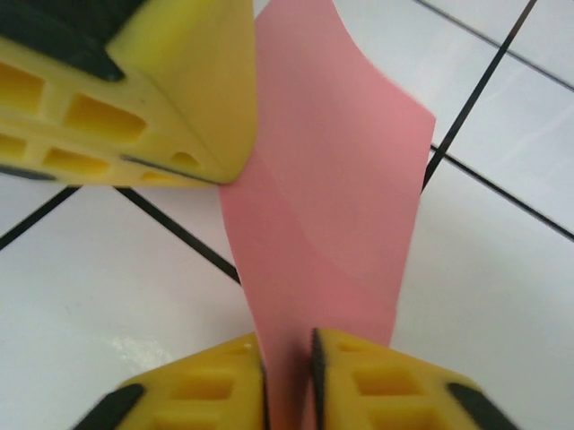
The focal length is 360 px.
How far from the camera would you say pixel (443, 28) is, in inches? I'd say 8.0 inches.
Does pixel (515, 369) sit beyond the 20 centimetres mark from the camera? no
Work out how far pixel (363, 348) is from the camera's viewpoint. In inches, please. Its depth is about 3.0 inches.
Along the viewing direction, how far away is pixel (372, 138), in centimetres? 14.9 centimetres, roughly.
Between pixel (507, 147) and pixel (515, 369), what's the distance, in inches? Somewhere around 4.0 inches.
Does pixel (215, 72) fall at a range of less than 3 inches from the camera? yes
